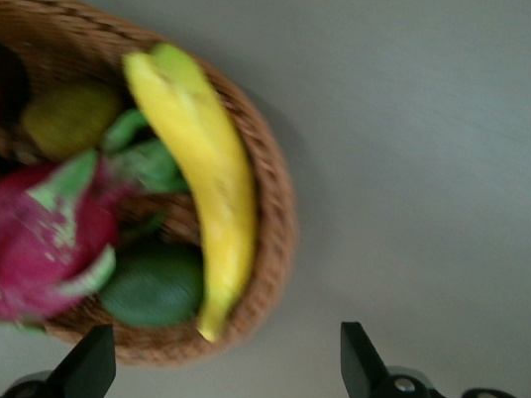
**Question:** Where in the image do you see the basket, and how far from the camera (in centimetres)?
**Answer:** <275, 218>, 25.0 cm

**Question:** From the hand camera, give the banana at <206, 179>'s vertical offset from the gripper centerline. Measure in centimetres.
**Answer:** It's 5.7 cm up.

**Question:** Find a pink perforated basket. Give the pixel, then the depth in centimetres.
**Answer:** I'd need a view that shows the pink perforated basket, and this one doesn't.

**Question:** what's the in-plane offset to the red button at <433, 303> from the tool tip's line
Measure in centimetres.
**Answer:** The camera can't see the red button from here.

